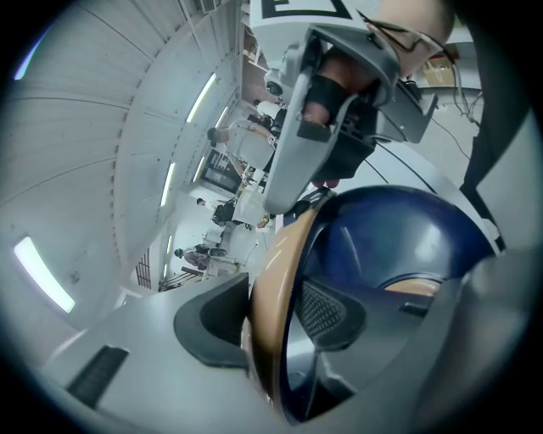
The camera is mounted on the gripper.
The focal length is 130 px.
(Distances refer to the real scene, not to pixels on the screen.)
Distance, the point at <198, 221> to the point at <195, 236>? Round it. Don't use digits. seventy-three centimetres
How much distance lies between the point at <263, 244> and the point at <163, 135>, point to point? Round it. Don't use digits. three hundred eighteen centimetres
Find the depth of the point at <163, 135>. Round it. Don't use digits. two hundred two centimetres
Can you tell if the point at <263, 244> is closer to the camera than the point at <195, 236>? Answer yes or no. yes
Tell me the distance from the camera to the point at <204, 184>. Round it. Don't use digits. five hundred forty centimetres
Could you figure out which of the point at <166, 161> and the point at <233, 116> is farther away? the point at <233, 116>
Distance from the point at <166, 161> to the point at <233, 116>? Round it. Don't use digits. three hundred sixty-four centimetres
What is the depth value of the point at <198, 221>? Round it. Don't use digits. four hundred ninety centimetres
